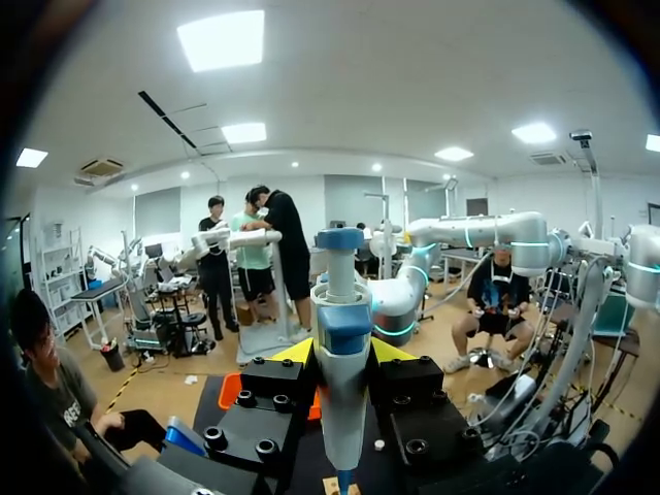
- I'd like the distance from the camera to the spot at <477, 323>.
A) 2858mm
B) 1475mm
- B
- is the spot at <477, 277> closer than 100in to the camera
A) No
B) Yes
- B
